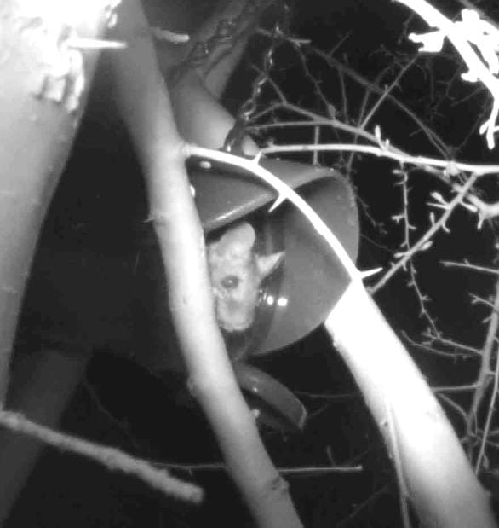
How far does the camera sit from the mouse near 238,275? Approximately 0.574 m.
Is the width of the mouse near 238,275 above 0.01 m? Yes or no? yes
